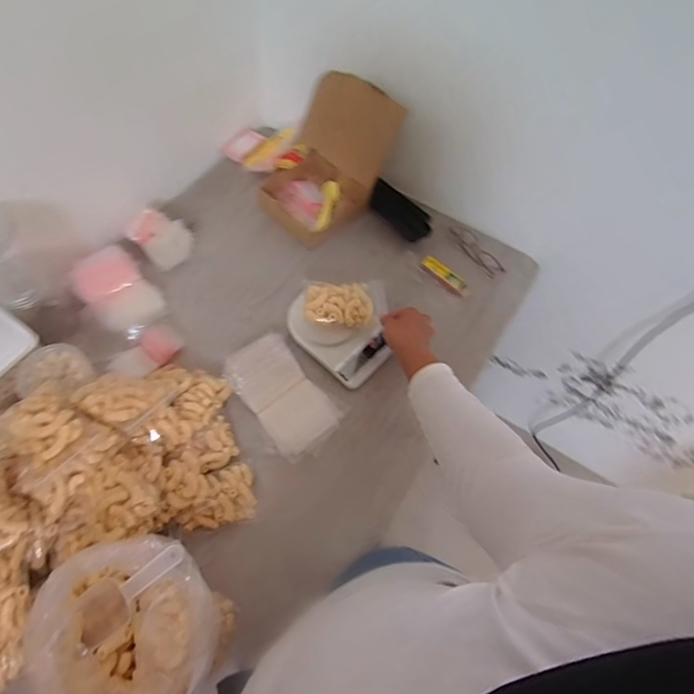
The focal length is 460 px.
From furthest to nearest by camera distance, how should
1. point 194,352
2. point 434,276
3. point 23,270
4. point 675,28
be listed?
point 434,276 > point 194,352 > point 23,270 > point 675,28

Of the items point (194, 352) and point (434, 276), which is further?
point (434, 276)

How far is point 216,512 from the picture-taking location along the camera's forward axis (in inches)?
24.56

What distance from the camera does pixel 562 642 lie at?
220 millimetres

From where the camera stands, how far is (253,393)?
71.6 cm

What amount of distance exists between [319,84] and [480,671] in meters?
0.903

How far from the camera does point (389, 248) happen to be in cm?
87.9

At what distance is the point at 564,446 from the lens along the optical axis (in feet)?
4.588

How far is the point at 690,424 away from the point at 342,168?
95.1cm

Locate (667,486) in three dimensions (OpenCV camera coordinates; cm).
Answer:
(81.7, 35.7, 127.3)

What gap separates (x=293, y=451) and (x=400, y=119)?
0.615 m

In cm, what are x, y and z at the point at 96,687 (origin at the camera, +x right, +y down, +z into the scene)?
(-24.2, 32.7, 42.5)

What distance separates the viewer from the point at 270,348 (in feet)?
2.429

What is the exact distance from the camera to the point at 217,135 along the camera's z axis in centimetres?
92.1

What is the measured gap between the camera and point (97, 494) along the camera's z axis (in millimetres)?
547

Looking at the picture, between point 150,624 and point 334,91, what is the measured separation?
0.870 metres

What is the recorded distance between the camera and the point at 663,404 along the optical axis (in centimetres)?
110.1

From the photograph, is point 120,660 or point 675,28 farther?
point 675,28

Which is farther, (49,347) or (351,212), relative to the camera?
(351,212)

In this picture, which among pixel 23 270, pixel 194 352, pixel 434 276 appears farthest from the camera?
pixel 434 276

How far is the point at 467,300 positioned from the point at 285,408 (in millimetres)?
392

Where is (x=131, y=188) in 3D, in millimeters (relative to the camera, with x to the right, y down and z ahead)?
(-409, -302, 827)

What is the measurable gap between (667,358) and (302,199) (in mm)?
811
